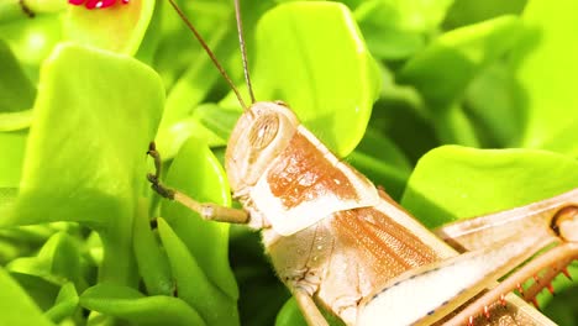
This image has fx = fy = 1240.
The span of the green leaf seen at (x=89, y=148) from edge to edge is 1.1 cm.
